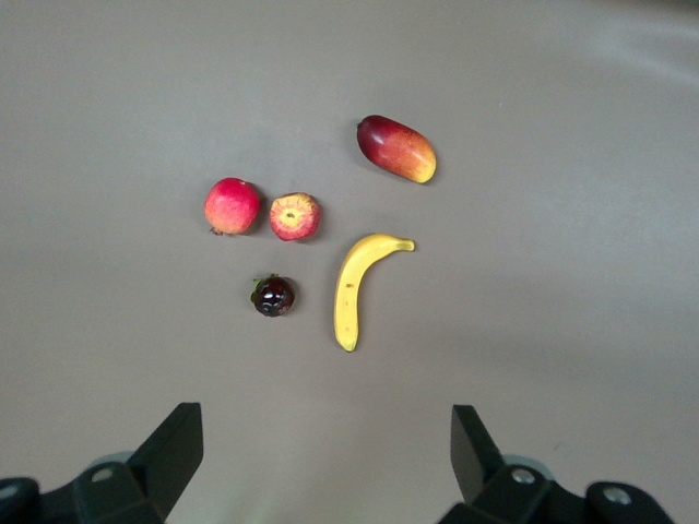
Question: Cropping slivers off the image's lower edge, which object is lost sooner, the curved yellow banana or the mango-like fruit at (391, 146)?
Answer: the curved yellow banana

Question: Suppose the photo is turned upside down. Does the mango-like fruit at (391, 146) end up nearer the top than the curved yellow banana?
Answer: no

